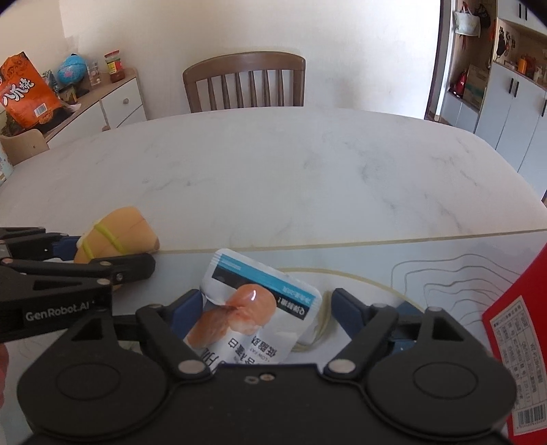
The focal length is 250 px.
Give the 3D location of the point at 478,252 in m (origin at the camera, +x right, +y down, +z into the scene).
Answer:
(0.198, 0.018, 0.178)

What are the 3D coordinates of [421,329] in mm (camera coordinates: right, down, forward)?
(51, 32, 70)

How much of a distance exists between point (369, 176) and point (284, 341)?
7.92 inches

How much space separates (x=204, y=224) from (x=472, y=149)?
438 mm

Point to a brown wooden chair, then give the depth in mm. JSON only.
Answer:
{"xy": [246, 61], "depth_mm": 777}

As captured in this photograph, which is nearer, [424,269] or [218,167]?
[424,269]

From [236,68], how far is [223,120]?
60.6cm

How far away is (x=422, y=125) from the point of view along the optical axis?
0.36m

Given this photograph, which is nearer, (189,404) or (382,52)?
(189,404)

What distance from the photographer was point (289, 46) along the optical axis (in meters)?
0.78

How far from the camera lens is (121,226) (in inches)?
6.06

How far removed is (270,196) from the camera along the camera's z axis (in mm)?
237

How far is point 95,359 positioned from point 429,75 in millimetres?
1301

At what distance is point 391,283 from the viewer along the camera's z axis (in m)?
0.17

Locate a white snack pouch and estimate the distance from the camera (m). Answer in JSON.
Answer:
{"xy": [253, 305], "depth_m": 0.118}

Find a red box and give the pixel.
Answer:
(520, 329)

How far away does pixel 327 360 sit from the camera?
0.14 metres

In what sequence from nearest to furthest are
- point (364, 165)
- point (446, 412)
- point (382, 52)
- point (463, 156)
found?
point (446, 412)
point (364, 165)
point (463, 156)
point (382, 52)

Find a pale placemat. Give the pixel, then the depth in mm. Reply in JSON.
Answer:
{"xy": [427, 260], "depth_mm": 179}

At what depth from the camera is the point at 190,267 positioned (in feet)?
0.61

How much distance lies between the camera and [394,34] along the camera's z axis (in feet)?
2.27
